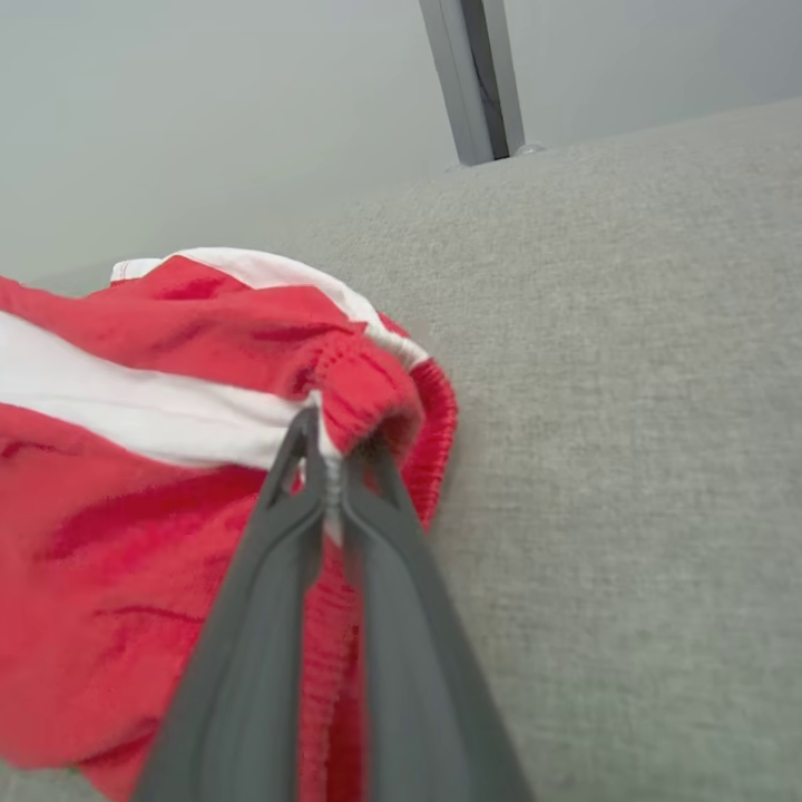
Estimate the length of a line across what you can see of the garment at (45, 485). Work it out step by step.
True span ≈ 13.0 cm
Edge pixels: (26, 764), (58, 297)
Span in pixels = √((58 − 26)² + (764 − 297)²) = 468 px
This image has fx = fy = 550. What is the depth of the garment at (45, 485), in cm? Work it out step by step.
Depth = focal length × true span / span in pixels = 550 × 13.0 / 468 = 15.3 cm
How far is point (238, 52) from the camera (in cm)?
58.3
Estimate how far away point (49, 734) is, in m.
0.136
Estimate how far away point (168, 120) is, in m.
0.660
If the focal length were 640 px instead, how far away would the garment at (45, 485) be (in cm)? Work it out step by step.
Depth = focal length × true span / span in pixels = 640 × 13.0 / 468 = 17.8 cm
